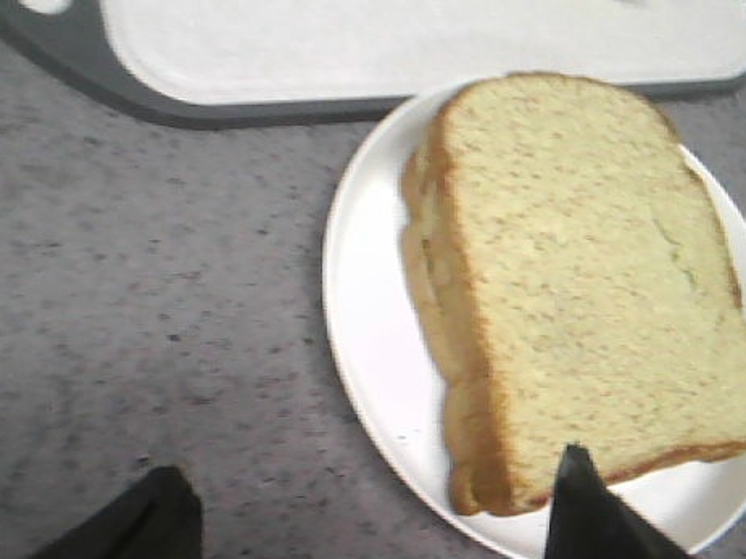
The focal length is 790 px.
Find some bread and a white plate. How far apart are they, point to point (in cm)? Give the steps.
Bread: pixel (574, 285), depth ≈ 25.6 cm
White plate: pixel (692, 500), depth ≈ 27.8 cm
Gap in the image plane ≈ 8.6 cm
Depth gap = 27.8 - 25.6 = 2.2 cm
Straight-line distance = sqrt(gap in the image plane^2 + depth gap^2) = sqrt(8.6^2 + 2.2^2) = 8.9 cm
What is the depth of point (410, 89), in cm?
29.5
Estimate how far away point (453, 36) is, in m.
0.312
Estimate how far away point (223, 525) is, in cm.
22.5
